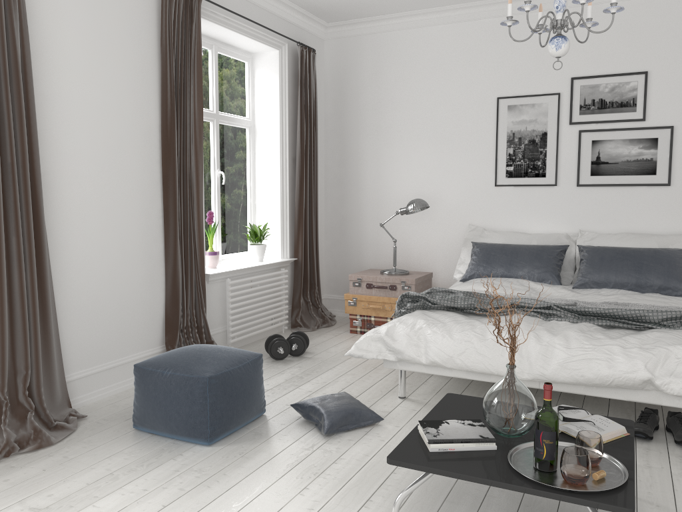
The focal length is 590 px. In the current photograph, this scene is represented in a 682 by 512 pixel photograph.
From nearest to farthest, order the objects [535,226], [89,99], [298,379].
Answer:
[89,99], [298,379], [535,226]

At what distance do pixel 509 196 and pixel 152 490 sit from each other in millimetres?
4066

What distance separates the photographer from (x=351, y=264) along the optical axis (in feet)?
20.4

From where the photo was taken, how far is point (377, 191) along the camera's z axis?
603 centimetres

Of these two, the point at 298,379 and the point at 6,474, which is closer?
the point at 6,474

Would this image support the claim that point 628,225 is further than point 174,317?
Yes

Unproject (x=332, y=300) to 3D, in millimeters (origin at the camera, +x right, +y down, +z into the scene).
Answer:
(-90, 477, 6361)

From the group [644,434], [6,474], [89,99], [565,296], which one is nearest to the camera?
[6,474]

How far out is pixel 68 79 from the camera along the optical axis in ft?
11.2

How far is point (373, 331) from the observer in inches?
143

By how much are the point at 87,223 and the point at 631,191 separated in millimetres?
4262

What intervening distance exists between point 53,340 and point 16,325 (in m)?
0.25

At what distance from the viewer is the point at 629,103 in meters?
4.95

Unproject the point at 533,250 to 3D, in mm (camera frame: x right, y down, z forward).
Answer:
(1599, -47, 4914)

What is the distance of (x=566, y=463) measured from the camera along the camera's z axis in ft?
6.36

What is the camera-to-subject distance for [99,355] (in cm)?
370

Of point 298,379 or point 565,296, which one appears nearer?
point 298,379

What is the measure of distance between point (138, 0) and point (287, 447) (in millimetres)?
2966

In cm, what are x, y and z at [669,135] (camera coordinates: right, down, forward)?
(269, -99, 485)

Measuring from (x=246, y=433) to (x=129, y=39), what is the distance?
2569mm

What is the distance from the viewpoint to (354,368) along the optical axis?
14.4 feet

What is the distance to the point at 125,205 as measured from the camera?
3834 mm

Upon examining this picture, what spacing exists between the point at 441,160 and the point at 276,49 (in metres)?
1.86
